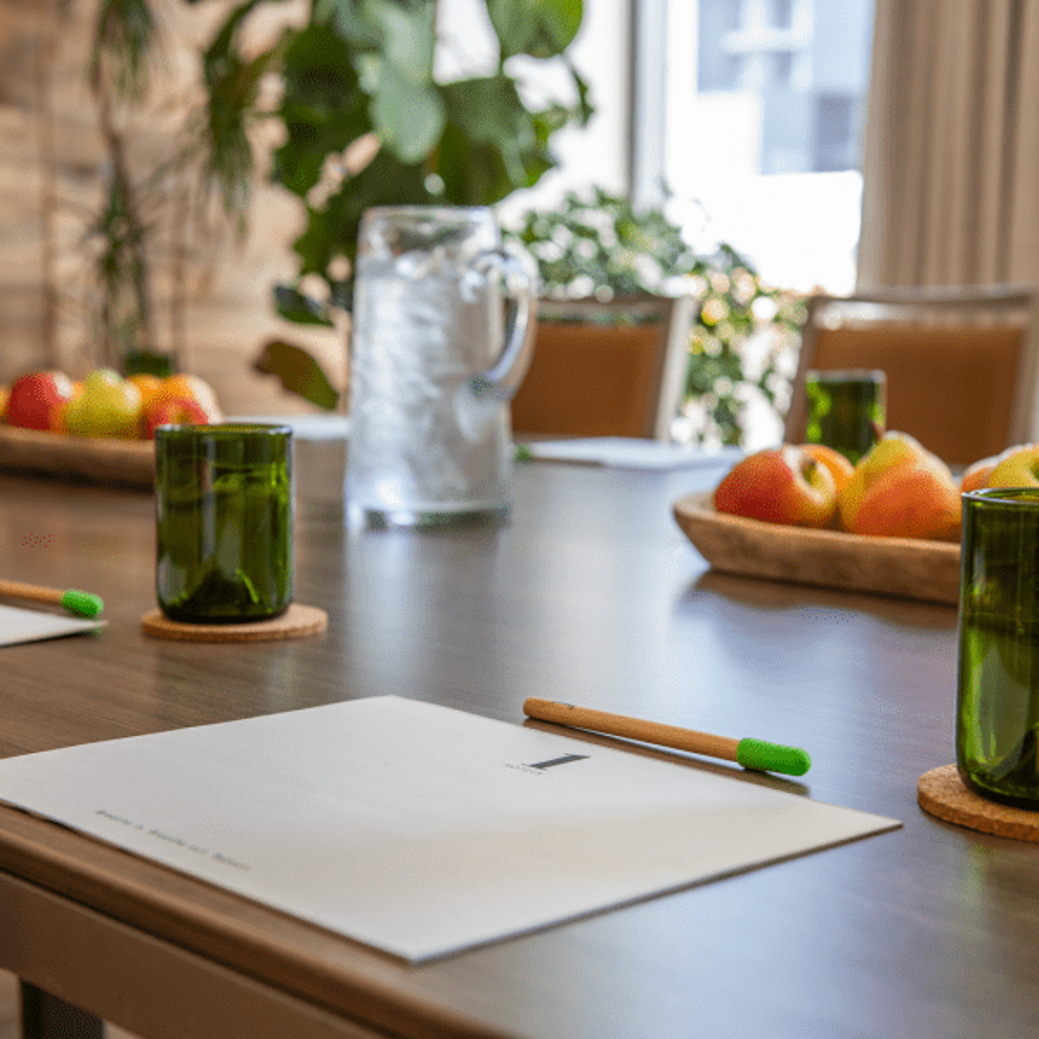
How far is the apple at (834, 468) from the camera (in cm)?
107.5
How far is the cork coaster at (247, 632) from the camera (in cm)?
81.2
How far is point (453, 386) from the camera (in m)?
1.24
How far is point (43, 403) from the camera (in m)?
1.77
